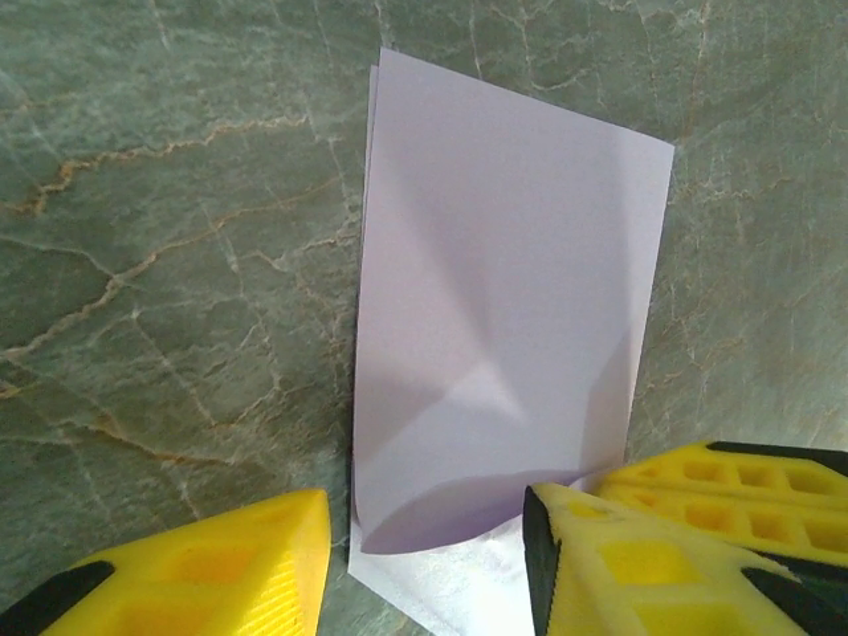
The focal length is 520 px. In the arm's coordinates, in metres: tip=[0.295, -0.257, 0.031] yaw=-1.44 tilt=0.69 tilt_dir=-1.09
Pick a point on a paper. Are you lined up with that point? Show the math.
Paper: pixel (513, 206)
Where the gripper would land if lowered straight down: (368, 469)
Offset right in the image ≈ 0.040 m
Offset up in the image ≈ 0.053 m
Image right, in the arm's axes = (cos(yaw), sin(yaw)) = (cos(-1.44), sin(-1.44)) = (0.130, -0.991)
Image up, in the arm's axes = (-sin(yaw), cos(yaw)) = (0.991, 0.130)
Move = offset right * image right + offset up * image up = 0.040 * (0.130, -0.991) + 0.053 * (0.991, 0.130) = (0.058, -0.033) m
New position = tip + move = (0.295, -0.257) + (0.058, -0.033) = (0.353, -0.290) m
Distance to move = sqrt(0.058^2 + (-0.033)^2) = 0.067 m
Lined up (within 0.02 m)? 0.067 >= 0.02, so no
